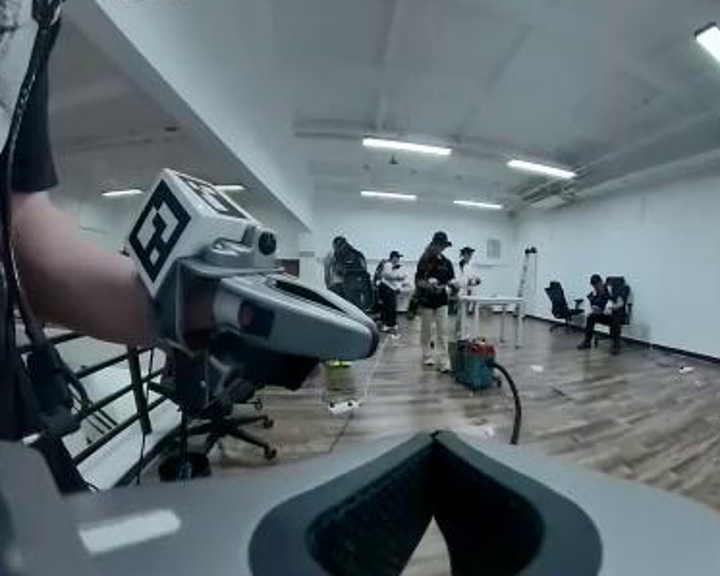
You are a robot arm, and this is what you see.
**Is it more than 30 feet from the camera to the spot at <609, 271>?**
No

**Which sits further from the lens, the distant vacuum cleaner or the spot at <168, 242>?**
The distant vacuum cleaner

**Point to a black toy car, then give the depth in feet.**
No black toy car in view

